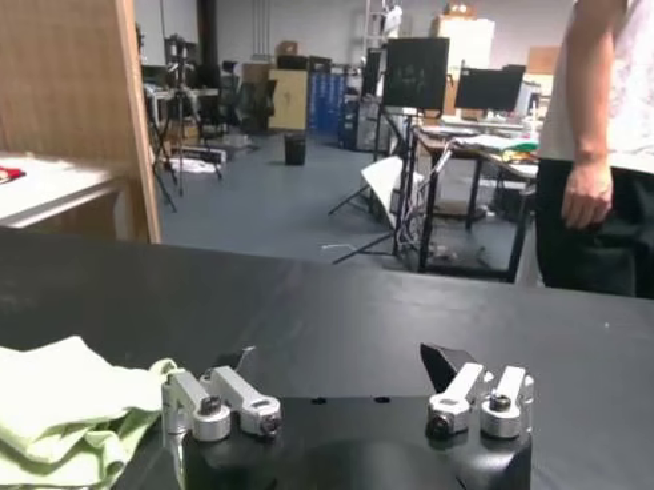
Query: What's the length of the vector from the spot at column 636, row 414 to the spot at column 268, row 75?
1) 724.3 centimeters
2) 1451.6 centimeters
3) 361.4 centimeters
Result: 1) 724.3 centimeters
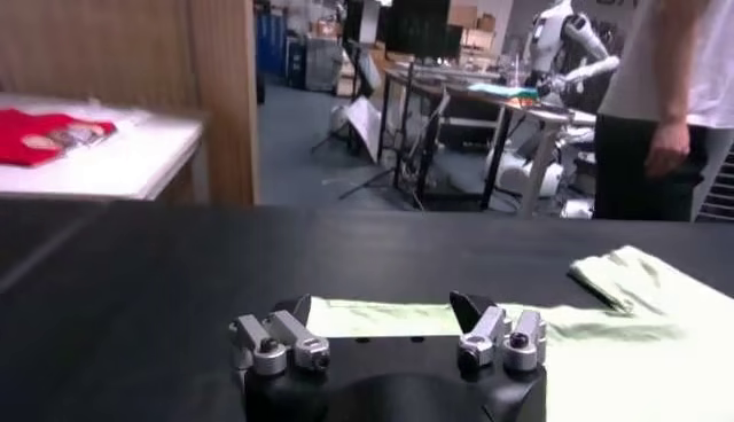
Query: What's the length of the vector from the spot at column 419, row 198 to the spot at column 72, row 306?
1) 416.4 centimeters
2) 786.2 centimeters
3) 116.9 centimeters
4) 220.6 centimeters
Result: 4) 220.6 centimeters
